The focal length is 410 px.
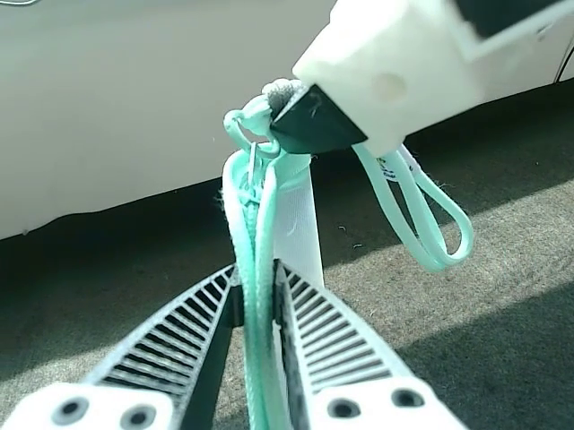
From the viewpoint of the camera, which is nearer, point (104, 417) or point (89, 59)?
point (104, 417)

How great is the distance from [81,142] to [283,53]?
0.824ft

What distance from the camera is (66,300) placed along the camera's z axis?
45.5 centimetres

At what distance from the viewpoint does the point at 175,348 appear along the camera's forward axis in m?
0.094

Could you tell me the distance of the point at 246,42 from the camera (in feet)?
1.475

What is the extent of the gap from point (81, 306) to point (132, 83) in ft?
0.810

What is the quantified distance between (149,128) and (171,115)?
3.0 centimetres

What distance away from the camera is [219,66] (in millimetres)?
456

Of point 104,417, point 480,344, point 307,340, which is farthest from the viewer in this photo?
point 480,344

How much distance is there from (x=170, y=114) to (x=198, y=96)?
0.126 feet

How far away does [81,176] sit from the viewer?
0.484 metres

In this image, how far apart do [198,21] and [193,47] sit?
0.026 m

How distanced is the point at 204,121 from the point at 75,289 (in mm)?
244

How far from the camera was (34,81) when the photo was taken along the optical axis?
15.55 inches

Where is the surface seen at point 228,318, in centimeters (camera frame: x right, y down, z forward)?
(-1.4, 3.1, 11.5)

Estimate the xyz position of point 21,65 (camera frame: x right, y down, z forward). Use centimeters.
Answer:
(-24.0, -13.4, 38.2)

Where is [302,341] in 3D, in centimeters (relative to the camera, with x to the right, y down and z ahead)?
(0.6, 3.0, 9.3)

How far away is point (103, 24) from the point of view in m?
0.385

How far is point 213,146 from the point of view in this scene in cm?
52.8

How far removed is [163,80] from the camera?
1.451 ft

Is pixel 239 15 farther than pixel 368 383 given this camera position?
Yes

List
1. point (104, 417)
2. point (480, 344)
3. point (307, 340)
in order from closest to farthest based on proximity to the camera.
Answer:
1. point (104, 417)
2. point (307, 340)
3. point (480, 344)
